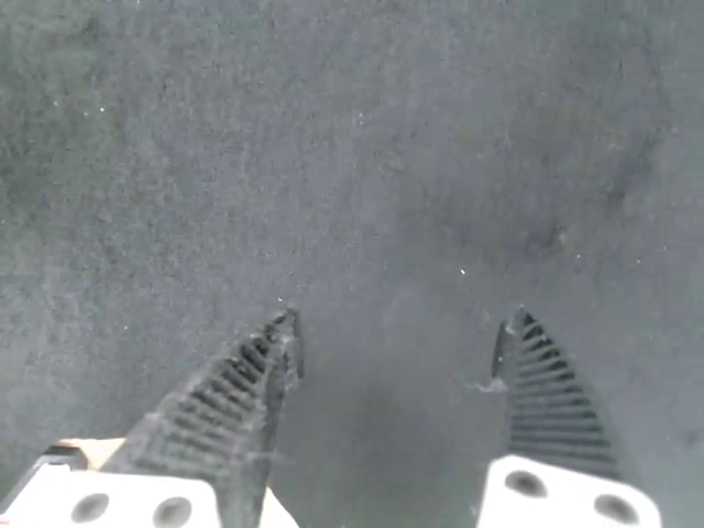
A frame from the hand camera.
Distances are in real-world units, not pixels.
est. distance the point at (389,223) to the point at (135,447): 5 inches
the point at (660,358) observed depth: 10 inches
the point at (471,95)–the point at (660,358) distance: 6 inches
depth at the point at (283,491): 9 inches
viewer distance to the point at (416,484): 9 inches
